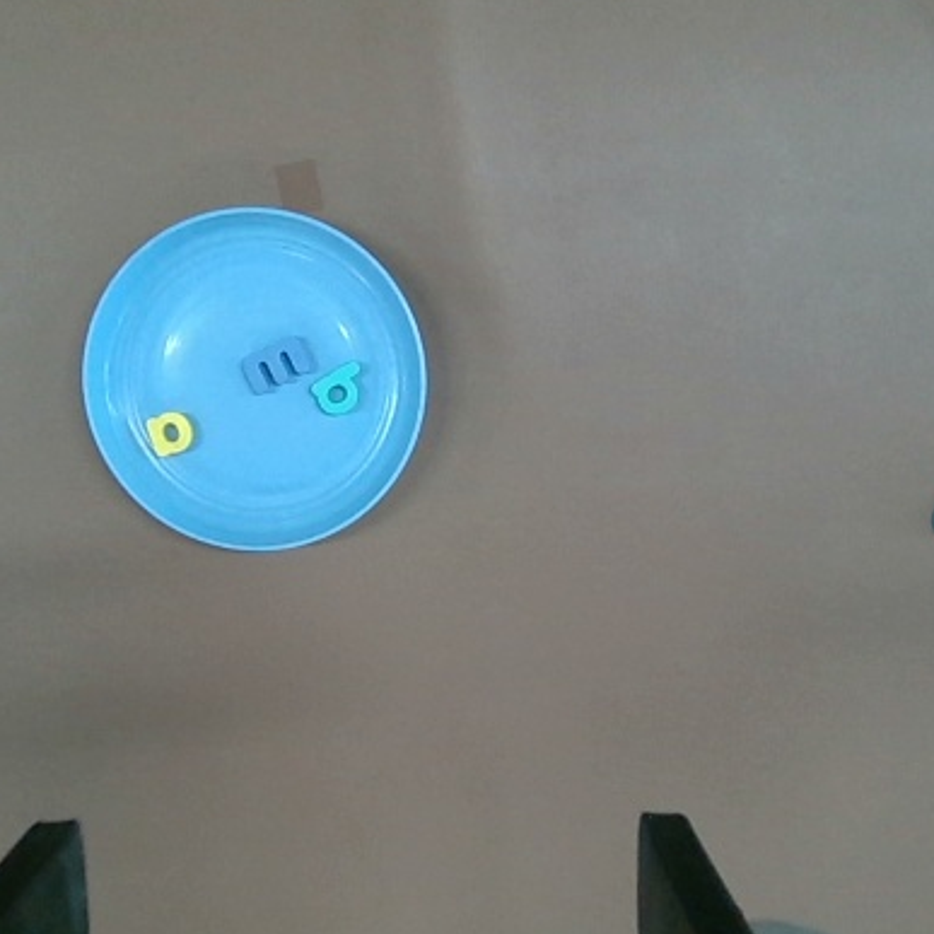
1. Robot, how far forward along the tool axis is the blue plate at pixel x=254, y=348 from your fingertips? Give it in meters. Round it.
0.41 metres.
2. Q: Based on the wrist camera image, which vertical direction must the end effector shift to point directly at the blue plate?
Up.
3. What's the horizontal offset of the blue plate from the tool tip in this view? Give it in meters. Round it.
Left: 0.09 metres.
